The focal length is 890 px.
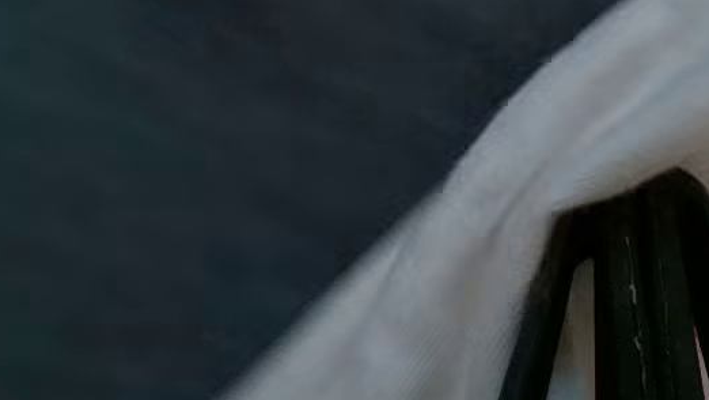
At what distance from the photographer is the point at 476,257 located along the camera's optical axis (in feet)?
0.39

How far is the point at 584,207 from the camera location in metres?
0.11

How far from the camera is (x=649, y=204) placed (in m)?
0.11

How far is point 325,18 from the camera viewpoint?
0.426 ft

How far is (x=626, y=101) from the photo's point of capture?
116mm

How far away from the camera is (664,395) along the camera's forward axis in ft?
0.28

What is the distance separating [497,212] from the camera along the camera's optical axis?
11.7 centimetres

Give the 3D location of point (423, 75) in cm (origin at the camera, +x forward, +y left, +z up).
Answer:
(13.0, -1.0, 1.8)

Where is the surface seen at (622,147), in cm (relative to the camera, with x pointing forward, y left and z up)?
(11.3, -3.5, 0.7)

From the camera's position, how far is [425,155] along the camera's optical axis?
131mm

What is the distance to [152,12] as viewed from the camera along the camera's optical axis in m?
0.13

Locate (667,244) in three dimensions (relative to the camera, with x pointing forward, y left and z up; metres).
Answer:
(0.101, -0.037, -0.005)

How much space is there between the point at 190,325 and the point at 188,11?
45 mm
